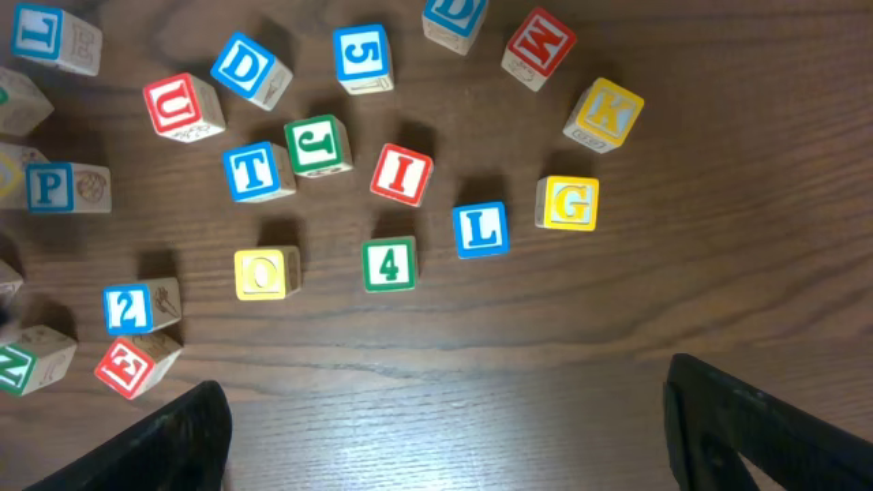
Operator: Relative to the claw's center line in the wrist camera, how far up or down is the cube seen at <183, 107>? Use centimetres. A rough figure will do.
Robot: In the gripper frame, the vertical correction needed to align with the cube seen at <183, 107> is 4cm up.
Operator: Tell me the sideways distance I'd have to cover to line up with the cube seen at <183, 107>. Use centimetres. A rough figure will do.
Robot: The horizontal offset in the image from the tool tip to the cube seen at <183, 107> is 15cm left.
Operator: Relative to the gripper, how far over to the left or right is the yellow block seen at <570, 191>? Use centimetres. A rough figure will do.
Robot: The arm's lateral step to align the jaws with the yellow block seen at <570, 191> is 8cm right.
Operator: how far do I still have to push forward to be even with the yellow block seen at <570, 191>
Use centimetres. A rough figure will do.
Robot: To be level with the yellow block seen at <570, 191>, the gripper must still advance 17cm.
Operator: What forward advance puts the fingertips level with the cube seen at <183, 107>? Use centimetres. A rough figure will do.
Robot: For the fingertips to be even with the cube seen at <183, 107>, the arm must advance 20cm.
